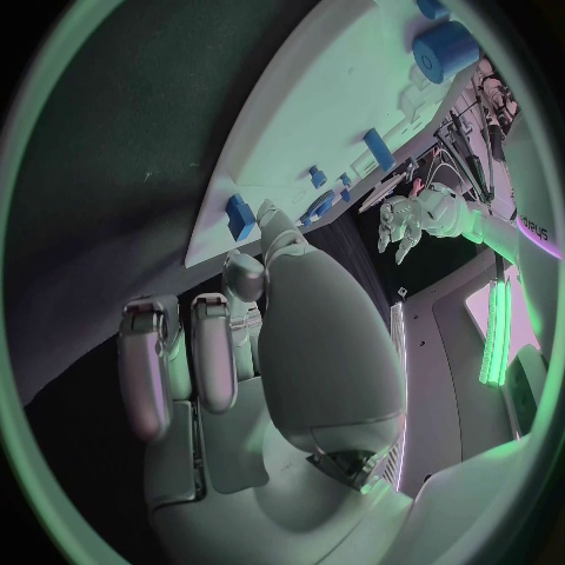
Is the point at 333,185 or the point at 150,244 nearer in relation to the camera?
the point at 150,244

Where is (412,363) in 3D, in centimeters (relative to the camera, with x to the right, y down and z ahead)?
(154.9, 74.6, 134.8)

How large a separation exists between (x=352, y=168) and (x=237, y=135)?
0.746 ft

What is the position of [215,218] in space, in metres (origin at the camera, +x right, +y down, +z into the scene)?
(-0.055, -0.045, 0.129)

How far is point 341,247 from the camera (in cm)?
165.4

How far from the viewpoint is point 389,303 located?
8.303 ft

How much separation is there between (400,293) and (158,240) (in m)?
3.36

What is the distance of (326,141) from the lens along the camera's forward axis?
10.0 centimetres

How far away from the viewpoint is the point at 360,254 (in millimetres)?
2173

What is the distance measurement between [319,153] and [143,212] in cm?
13.2

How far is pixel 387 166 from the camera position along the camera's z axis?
0.11m

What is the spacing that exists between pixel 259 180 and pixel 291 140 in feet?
0.10

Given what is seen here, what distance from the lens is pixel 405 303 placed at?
7.782 feet

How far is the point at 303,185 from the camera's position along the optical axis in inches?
5.80

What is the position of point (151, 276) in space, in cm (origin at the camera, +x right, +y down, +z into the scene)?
(-13.1, -0.5, 13.3)

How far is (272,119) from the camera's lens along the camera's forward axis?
0.06 m

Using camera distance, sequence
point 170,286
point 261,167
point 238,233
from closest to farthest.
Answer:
point 261,167 → point 238,233 → point 170,286

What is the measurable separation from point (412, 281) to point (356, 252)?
1.50 meters

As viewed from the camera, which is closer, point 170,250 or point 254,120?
point 254,120

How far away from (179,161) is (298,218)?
253 millimetres

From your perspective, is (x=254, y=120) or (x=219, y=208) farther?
(x=219, y=208)

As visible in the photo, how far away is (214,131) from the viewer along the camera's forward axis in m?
0.07

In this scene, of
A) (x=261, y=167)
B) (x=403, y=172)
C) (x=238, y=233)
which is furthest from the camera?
(x=403, y=172)
